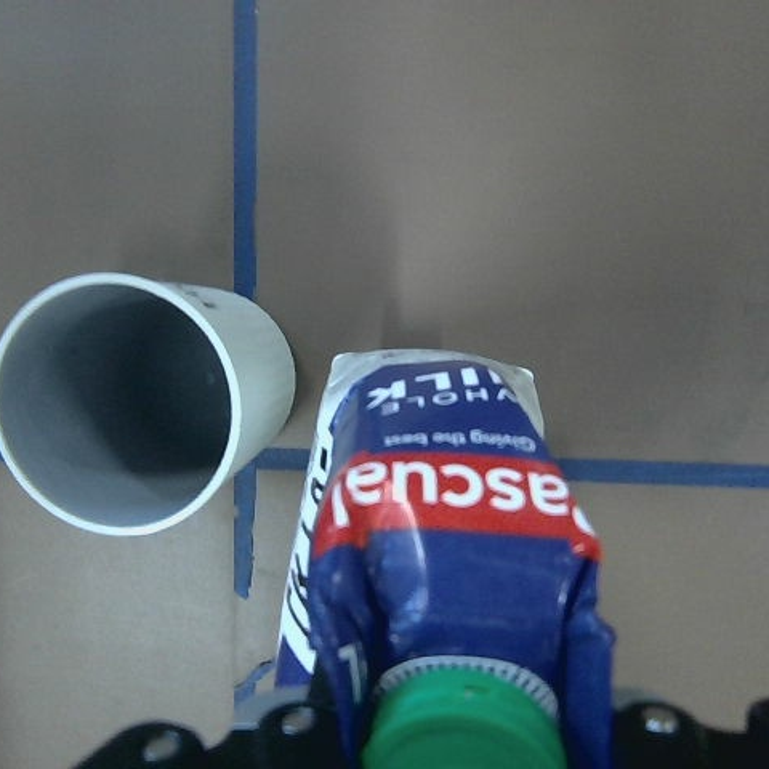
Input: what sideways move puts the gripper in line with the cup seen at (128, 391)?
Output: Left 0.115 m.
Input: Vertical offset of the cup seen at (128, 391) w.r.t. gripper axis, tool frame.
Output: Up 0.036 m.
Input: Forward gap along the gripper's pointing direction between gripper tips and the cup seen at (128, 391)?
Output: 0.168 m.
